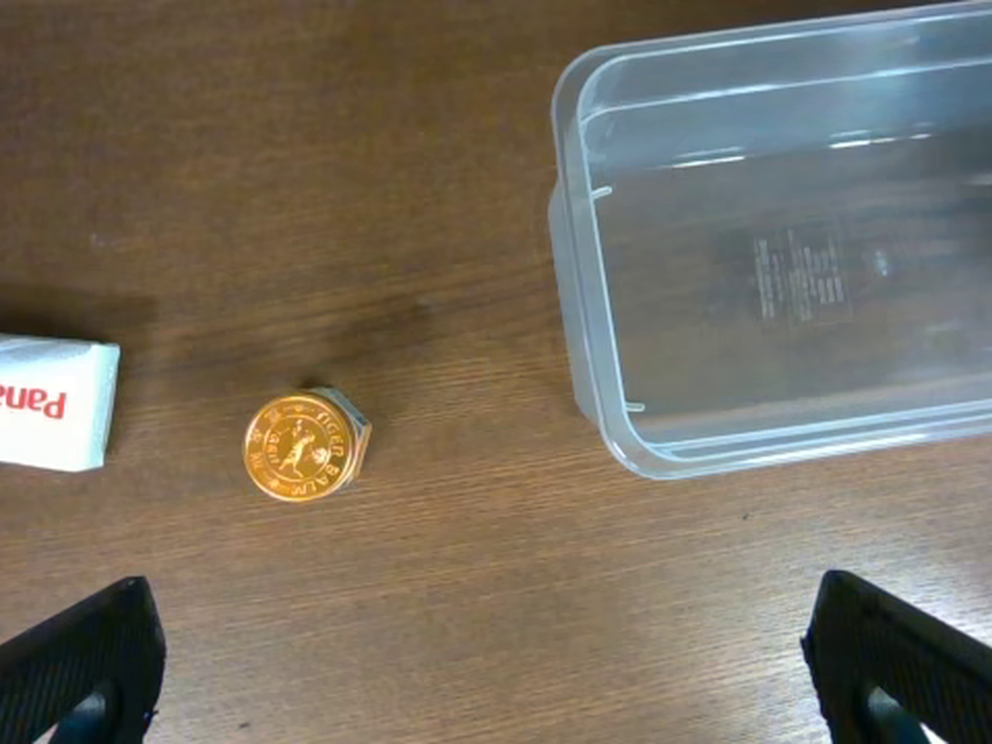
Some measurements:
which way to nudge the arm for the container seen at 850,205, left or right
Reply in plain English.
The container seen at 850,205 lies to the gripper's right.
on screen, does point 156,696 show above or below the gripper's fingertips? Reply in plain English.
In the camera image, point 156,696 is below the gripper's fingertips.
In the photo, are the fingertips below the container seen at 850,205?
Yes.
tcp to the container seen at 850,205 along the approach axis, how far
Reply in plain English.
Counting only the direction the gripper points, the container seen at 850,205 is ahead of the jaw tips by 9.5 inches.
